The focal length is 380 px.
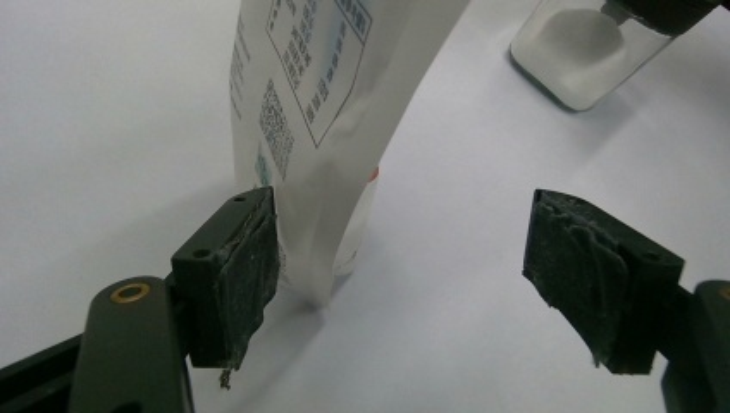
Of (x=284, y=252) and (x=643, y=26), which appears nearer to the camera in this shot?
(x=284, y=252)

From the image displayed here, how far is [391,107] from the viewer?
0.205ft

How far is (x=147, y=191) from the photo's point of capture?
14.7cm

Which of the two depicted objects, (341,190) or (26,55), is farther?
(26,55)

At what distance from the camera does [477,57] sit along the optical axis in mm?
251

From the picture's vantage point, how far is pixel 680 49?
0.349m

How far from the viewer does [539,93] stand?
251 mm

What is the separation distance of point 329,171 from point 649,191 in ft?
0.800

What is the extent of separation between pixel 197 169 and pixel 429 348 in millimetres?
121

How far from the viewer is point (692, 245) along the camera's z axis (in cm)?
22.3

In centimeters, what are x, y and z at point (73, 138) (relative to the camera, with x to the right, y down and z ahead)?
(-11.7, -2.7, 14.9)

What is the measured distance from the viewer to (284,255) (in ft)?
0.374

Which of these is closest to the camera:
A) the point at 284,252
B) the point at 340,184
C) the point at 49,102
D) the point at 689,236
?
the point at 340,184

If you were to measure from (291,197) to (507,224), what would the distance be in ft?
0.455

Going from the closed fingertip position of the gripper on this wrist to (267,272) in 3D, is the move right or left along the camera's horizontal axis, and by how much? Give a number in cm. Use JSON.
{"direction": "left", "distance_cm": 3.3}

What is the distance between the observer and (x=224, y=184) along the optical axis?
0.158m

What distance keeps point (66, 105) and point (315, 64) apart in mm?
139

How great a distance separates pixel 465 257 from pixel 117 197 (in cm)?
14.8

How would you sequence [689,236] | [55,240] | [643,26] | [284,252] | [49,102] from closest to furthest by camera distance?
[284,252]
[55,240]
[49,102]
[643,26]
[689,236]

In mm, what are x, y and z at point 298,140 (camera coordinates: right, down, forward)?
(-16, -16, 88)

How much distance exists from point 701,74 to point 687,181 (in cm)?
15.6

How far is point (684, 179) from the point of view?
0.825 ft

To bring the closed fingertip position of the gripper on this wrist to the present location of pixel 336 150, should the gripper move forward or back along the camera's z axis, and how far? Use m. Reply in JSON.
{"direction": "back", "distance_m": 0.036}

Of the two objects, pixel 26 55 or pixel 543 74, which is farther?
pixel 543 74

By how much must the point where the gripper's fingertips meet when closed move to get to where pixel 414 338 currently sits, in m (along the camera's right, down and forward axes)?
(0.010, 0.050, 0.037)

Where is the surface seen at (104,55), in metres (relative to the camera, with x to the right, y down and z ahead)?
(-0.121, -0.070, 0.171)

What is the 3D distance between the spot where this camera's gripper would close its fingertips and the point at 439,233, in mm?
70
